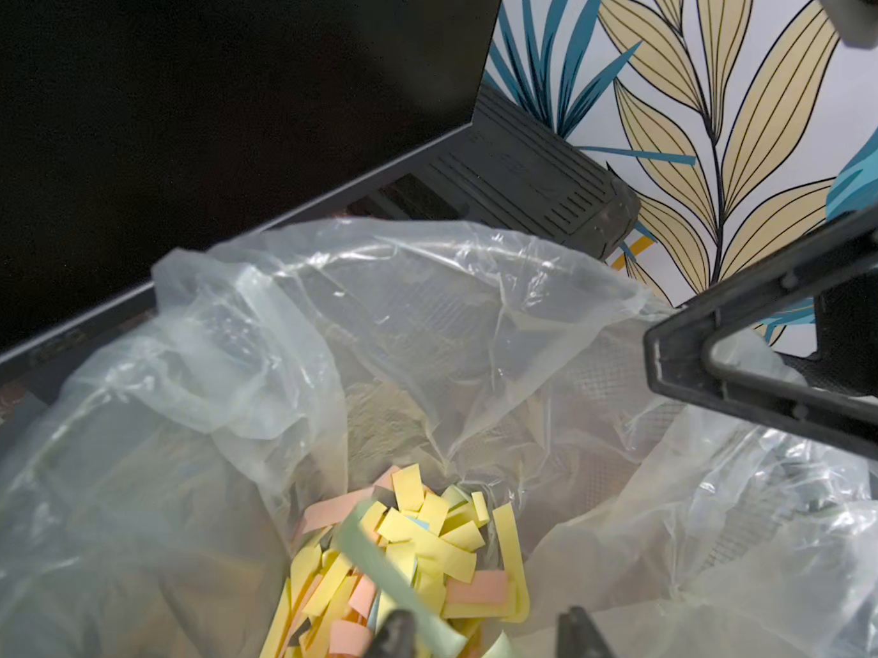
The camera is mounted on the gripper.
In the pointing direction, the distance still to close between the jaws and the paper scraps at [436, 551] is 0.16m.
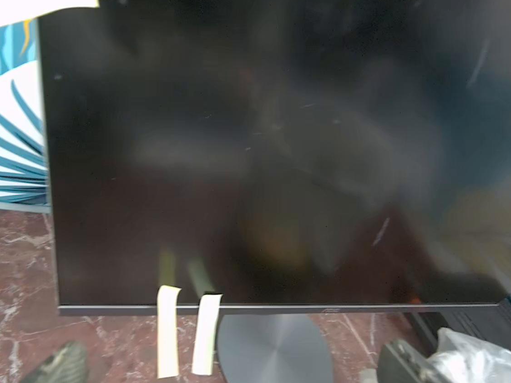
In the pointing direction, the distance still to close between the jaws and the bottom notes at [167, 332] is 0.13m.
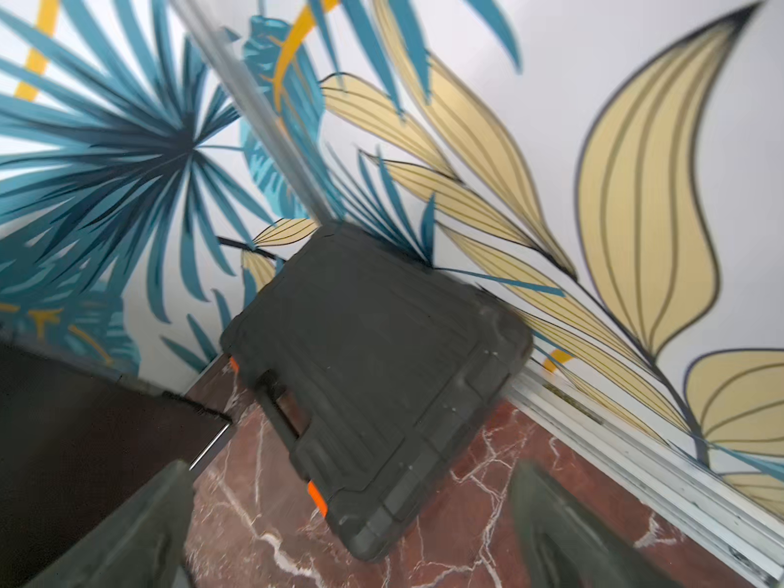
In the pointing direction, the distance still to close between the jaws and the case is 0.23m.
